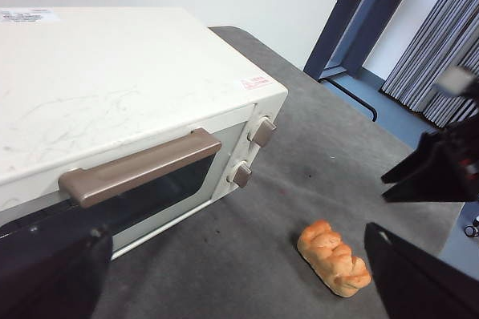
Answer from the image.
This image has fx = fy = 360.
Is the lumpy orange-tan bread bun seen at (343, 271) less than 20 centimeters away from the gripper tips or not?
No
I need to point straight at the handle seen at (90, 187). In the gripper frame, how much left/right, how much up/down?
9.9 centimeters left, 3.8 centimeters down
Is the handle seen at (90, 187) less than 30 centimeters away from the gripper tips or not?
Yes
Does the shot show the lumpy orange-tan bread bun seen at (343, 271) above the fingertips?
No
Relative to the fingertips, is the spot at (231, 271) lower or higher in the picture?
Lower
